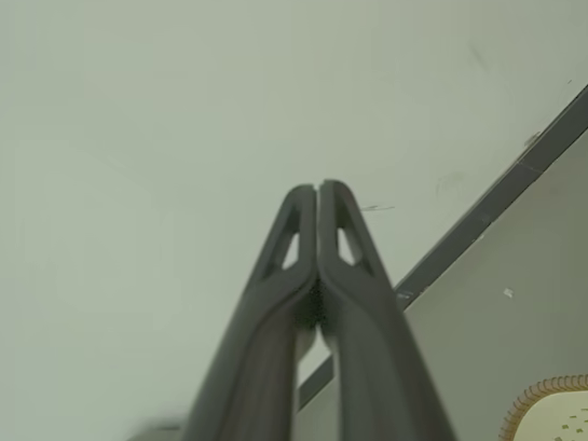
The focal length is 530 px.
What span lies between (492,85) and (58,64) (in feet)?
1.53

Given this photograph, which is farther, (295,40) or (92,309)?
(92,309)

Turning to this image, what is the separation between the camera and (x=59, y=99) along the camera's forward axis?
1.718 feet

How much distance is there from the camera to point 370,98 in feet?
1.99

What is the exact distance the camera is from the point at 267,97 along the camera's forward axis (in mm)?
598

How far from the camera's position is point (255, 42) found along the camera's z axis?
546mm

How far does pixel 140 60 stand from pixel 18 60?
0.374 ft

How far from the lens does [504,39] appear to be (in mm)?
553

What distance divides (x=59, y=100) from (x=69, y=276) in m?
0.23

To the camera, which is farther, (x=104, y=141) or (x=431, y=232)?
(x=431, y=232)

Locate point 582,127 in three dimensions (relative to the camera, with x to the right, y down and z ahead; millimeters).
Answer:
(342, -110, 623)

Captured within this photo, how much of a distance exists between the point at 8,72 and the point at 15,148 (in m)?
0.08

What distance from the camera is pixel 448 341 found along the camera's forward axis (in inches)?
29.43

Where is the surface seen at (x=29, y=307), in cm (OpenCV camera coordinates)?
(-33.7, 11.1, 68.7)

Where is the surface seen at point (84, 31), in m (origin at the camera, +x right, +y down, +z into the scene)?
(-0.202, -0.183, 0.502)

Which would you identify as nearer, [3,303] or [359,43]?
[359,43]

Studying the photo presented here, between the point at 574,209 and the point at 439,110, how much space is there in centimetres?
18.9

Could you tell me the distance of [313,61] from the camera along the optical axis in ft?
1.86

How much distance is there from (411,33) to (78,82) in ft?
1.13

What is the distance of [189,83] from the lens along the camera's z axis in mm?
566

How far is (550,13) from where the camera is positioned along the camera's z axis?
530 mm
